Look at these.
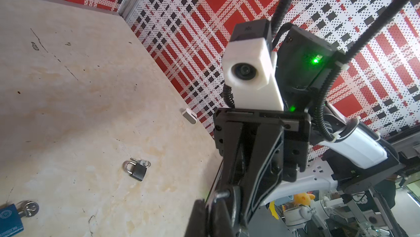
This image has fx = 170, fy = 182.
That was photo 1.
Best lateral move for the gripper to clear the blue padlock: right.
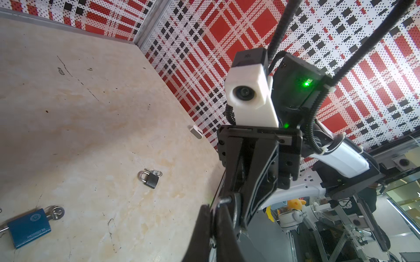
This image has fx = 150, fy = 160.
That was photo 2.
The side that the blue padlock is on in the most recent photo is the left.
